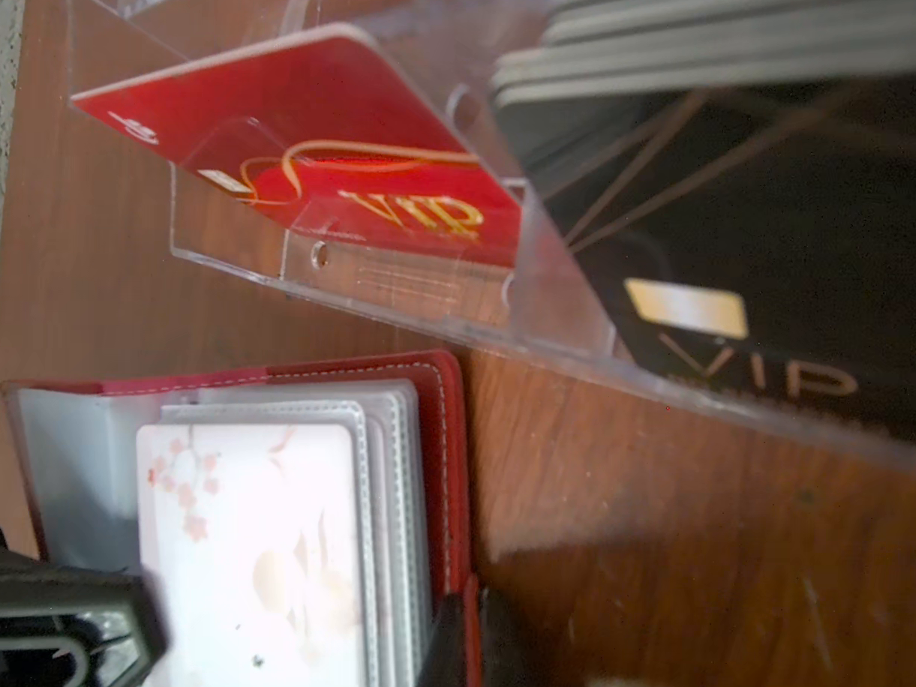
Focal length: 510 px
[request] If the image is split into two equal columns numbered 0 and 1 from the right, which holds the red VIP card seen at (294,119), column 0 or column 1?
[reply] Column 1.
[request] Would pulling the red VIP card seen at (294,119) to the right bring it closer to the centre of the photo?
[reply] Yes.
[request] Suppose the blossom-printed white card seen at (244,490) gets bumped leftward in the photo. Does that move it toward the centre?
[reply] No.
